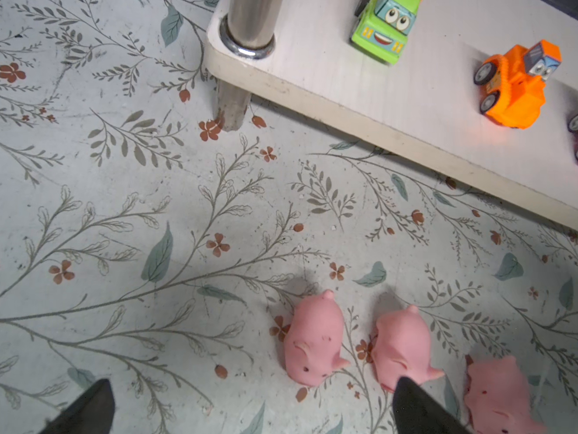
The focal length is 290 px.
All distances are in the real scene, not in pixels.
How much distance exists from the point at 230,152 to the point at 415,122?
11.8cm

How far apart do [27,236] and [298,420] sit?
18.0cm

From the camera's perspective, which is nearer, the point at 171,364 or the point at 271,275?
the point at 171,364

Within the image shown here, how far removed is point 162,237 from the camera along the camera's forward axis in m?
0.17

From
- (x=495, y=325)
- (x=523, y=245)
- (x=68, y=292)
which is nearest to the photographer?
(x=68, y=292)

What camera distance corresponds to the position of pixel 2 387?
122 mm

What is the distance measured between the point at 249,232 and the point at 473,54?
197mm

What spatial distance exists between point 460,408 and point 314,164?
7.26 inches

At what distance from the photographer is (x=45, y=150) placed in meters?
0.16

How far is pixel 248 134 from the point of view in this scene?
219mm

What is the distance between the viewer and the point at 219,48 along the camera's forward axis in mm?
152

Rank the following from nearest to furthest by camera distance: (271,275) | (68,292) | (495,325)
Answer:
1. (68,292)
2. (271,275)
3. (495,325)

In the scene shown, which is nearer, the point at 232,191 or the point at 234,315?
the point at 234,315

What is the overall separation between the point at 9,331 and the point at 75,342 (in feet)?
0.10

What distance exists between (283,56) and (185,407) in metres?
0.18

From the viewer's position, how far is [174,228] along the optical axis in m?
0.18

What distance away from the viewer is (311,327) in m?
0.16

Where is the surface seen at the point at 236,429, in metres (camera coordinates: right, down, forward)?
(-0.029, 0.108, 0.154)

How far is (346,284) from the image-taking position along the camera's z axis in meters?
0.21

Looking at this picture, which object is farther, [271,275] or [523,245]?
[523,245]

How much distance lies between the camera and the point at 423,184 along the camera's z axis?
0.868 ft

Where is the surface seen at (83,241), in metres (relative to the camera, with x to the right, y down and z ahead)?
(-0.118, 0.013, 0.155)

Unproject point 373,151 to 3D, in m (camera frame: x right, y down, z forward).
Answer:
(0.068, -0.050, 0.257)
